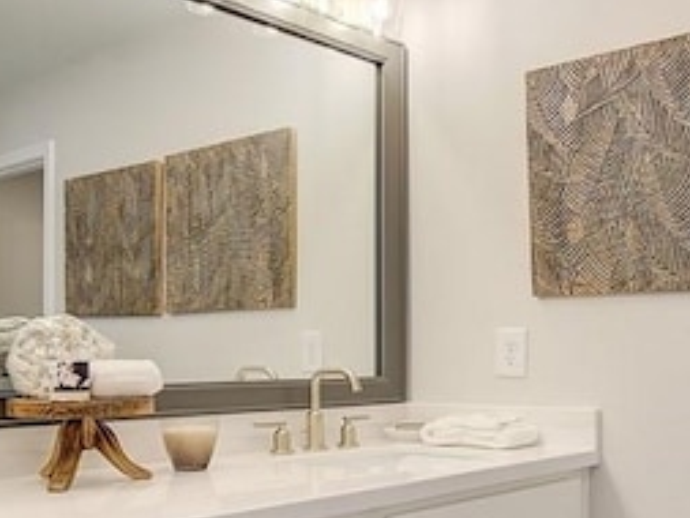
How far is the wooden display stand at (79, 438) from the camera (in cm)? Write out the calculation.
Opposite edges: (5, 408), (155, 408)
Physical span ≈ 26.6 cm
Span in the image = 155 - 5 = 150 px
Focal length ≈ 900 px
Depth = focal length × physical span / span in the image = 900 × 26.6 / 150 = 159.6 cm
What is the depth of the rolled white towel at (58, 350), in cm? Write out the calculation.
Opposite edges: (7, 354), (114, 354)
Physical span ≈ 19.0 cm
Span in the image = 114 - 7 = 107 px
Depth = focal length × physical span / span in the image = 900 × 19.0 / 107 = 159.8 cm
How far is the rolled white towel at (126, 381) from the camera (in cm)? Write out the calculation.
Opposite edges: (89, 378), (163, 378)
Physical span ≈ 13.5 cm
Span in the image = 163 - 89 = 74 px
Depth = focal length × physical span / span in the image = 900 × 13.5 / 74 = 164.2 cm
